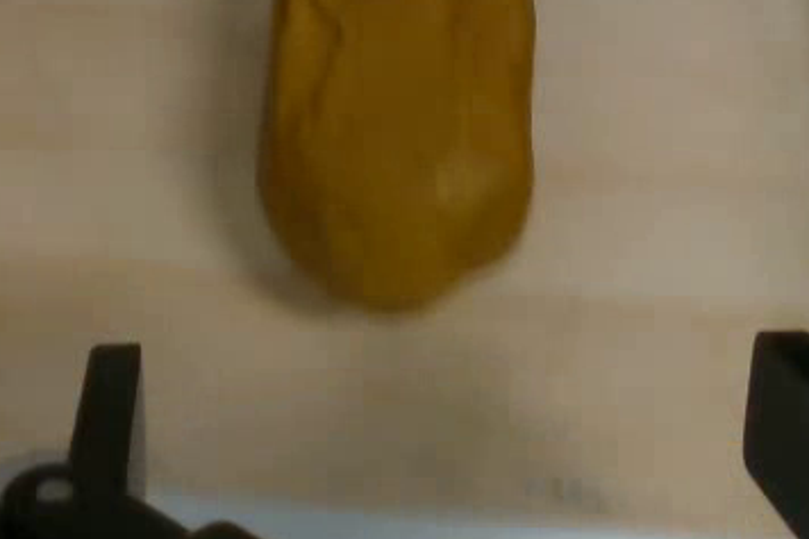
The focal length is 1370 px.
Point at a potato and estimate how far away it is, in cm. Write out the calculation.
Location: (403, 57)
Endpoints: (268, 64), (532, 67)
Span in the image = sqrt((532 - 268)**2 + (67 - 64)**2) = 264 px
Physical span ~ 4.6 cm
Distance from the camera = focal length * physical span / span in the image = 1370 * 4.6 / 264 = 23.9 cm
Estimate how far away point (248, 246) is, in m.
0.28
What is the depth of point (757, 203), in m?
0.28
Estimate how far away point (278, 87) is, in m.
0.24
